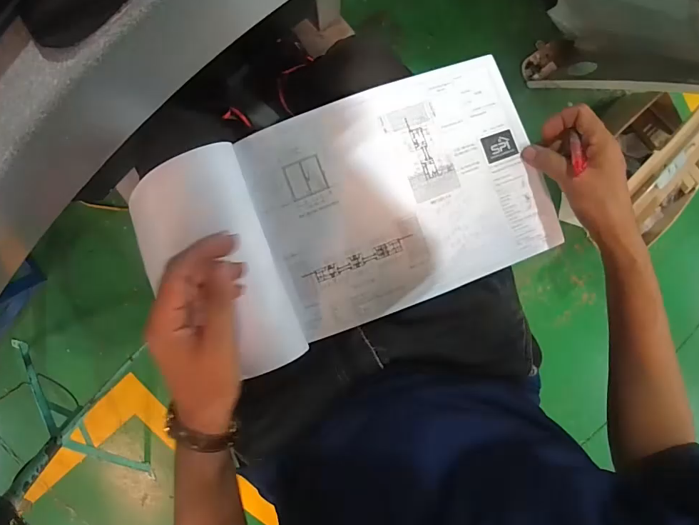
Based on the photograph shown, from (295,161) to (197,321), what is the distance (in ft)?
0.595

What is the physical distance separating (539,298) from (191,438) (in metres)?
1.161

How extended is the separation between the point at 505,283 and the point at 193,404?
0.339 m

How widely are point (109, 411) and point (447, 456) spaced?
1.330m

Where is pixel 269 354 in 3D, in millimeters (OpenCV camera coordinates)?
(-72, 82, 386)

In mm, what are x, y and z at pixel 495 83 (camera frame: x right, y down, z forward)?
(151, -186, 411)

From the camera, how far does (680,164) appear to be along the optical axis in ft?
3.198

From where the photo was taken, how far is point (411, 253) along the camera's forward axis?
1.388ft

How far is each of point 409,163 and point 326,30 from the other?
25.43 inches

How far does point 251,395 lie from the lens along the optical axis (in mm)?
448

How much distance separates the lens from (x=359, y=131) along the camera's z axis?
408 millimetres

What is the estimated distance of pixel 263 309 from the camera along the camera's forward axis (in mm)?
390

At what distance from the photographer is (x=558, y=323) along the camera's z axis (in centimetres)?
123.0

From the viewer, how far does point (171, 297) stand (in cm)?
30.1

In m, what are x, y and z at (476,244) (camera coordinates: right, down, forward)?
(0.125, -0.018, 0.423)

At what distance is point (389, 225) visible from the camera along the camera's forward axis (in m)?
0.419

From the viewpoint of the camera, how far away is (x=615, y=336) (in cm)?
36.5

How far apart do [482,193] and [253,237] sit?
0.226 metres
